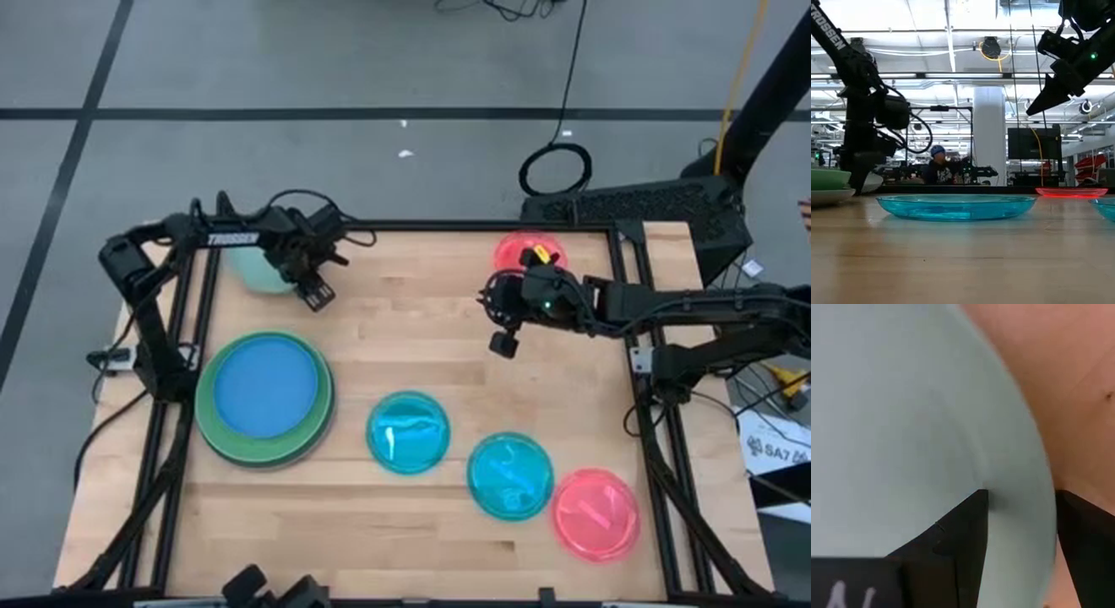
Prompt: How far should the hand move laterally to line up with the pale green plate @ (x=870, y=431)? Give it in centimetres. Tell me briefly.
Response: Roughly 6.1 centimeters to the left for the pale green plate @ (x=870, y=431).

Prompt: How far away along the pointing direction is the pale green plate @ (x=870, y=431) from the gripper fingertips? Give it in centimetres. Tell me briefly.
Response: 0.9 centimeters forward.

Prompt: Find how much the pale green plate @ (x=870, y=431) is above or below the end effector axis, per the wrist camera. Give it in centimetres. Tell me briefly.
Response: I'd say 2.9 centimeters up.

